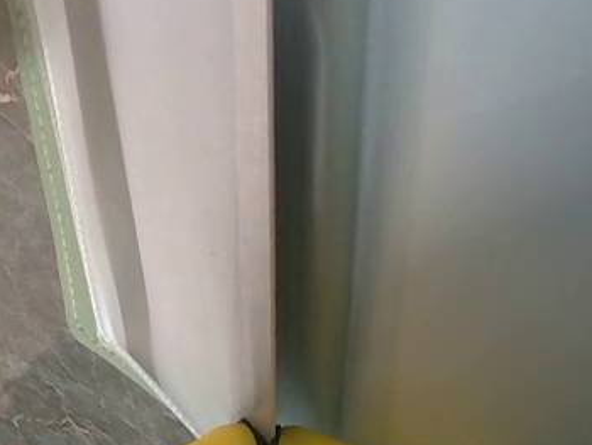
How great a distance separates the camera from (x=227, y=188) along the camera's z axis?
0.288 feet

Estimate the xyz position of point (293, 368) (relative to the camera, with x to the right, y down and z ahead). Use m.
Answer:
(0.000, 0.021, 0.098)

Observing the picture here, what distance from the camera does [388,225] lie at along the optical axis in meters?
0.073

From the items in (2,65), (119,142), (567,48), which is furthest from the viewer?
(2,65)

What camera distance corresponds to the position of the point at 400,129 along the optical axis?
0.217 feet

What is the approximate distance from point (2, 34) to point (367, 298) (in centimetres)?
9.4

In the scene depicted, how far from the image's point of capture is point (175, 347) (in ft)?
0.390

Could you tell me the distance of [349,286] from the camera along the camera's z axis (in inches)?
3.18

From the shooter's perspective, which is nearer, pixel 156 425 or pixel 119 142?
pixel 119 142

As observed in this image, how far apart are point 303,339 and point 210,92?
3.6 centimetres

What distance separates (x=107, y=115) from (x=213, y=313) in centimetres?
3.7

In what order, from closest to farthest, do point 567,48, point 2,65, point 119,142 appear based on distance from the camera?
point 567,48, point 119,142, point 2,65

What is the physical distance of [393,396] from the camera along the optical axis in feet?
0.274

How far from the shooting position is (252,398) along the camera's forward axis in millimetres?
92

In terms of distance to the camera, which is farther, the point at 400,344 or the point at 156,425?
the point at 156,425

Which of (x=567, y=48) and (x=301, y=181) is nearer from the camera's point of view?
(x=567, y=48)

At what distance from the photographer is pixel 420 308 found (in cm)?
7.4

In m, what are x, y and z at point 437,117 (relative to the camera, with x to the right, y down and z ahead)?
(0.013, -0.010, 0.063)

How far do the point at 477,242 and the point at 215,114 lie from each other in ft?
0.121

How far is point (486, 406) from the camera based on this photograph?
0.074 m

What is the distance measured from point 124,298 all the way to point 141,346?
1.0cm

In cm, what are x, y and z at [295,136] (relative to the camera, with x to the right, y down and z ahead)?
(0.0, -1.0, 7.9)

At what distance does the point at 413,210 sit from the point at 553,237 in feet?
0.048
